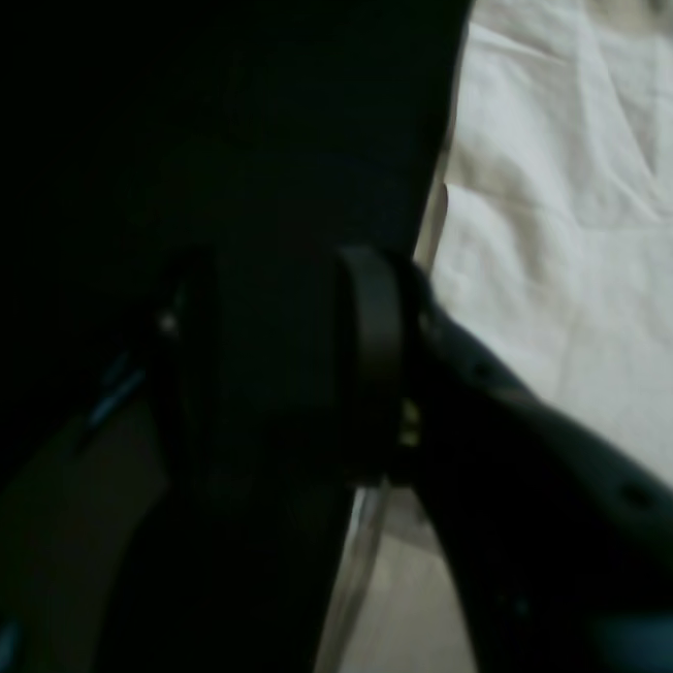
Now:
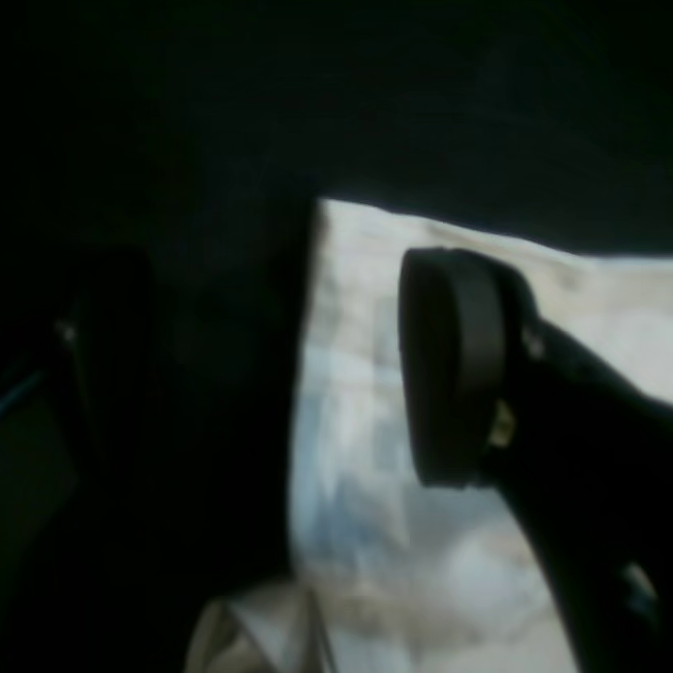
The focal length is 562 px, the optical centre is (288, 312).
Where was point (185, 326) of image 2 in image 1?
[362, 170]
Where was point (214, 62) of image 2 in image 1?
[376, 12]
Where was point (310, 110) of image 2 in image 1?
[438, 35]
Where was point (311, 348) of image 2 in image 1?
[448, 183]
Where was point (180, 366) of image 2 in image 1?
[360, 197]
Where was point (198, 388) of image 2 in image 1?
[372, 211]
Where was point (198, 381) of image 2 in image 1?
[372, 206]
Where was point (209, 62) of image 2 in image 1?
[372, 12]
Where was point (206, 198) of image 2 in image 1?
[374, 91]
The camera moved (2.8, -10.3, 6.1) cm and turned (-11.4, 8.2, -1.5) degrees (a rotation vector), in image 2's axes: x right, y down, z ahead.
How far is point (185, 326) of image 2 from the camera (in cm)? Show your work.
Match in image 1: (362, 170)
Lens distortion: small
Corrected for the turn = (362, 170) rotated by (11.4, -8.2, 1.5) degrees = (289, 46)
Parallax in y = 46 - 326 = -280 px
Pixels from centre = 46 - 312 = -266 px
Depth = (focal length · move down - pixels from centre · move ahead) / parallax = (562 · (-10.3) - (-266) · 6.1) / (-280) = (-5788.6 - (-1622.6)) / (-280) = -4166 / (-280) = 14.9 cm
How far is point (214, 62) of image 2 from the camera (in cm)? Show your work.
Match in image 1: (376, 12)
Lens distortion: small
Corrected for the turn = (376, 12) rotated by (11.4, -8.2, 1.5) degrees = (312, -143)
Parallax in y = -143 - 62 = -205 px
Pixels from centre = -143 - 312 = -455 px
Depth = (focal length · move down - pixels from centre · move ahead) / parallax = (562 · (-10.3) - (-455) · 6.1) / (-205) = (-5788.6 - (-2775.5)) / (-205) = -3013.1 / (-205) = 14.7 cm
